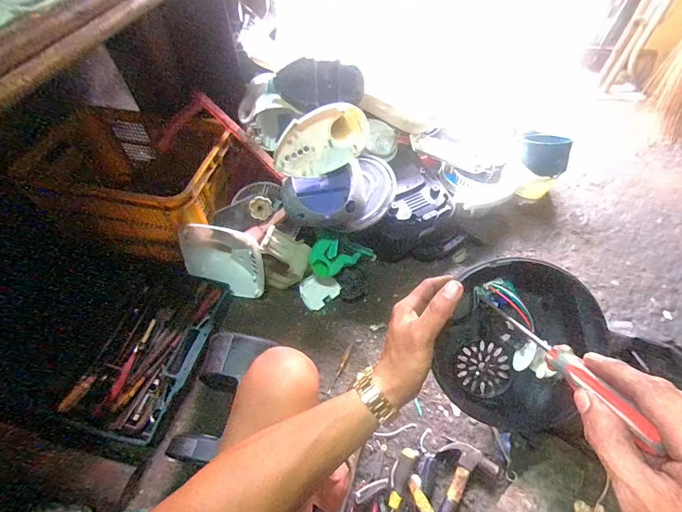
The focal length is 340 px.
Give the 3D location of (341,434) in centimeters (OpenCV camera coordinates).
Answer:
(0.0, 17.6, 33.7)

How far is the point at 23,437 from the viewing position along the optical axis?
27.95 inches

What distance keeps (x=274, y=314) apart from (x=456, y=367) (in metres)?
0.658

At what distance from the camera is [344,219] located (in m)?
0.855

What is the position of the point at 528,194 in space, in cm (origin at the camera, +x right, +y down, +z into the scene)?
(63.3, -20.7, 115.8)

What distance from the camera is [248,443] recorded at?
1.129ft

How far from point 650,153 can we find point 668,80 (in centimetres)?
28.1

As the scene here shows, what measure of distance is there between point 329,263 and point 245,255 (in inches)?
8.95

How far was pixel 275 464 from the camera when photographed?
0.325m

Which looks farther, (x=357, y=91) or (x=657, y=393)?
(x=357, y=91)

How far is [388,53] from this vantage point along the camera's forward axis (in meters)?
1.541

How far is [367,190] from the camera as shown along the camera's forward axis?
0.901 meters

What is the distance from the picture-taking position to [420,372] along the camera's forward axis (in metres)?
0.337

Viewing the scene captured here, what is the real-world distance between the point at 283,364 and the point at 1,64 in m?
0.424

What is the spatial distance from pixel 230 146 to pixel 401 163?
0.483 metres

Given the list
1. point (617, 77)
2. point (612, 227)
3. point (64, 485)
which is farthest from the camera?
point (617, 77)

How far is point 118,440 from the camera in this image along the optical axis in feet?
2.429

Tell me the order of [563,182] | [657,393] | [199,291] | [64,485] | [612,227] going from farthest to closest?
[563,182] → [612,227] → [199,291] → [64,485] → [657,393]

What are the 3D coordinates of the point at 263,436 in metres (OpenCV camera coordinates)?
(-0.079, 0.182, 0.346)

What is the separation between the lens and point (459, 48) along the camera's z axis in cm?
171.5

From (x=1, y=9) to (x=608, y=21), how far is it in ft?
6.688

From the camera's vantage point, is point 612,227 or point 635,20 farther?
point 635,20
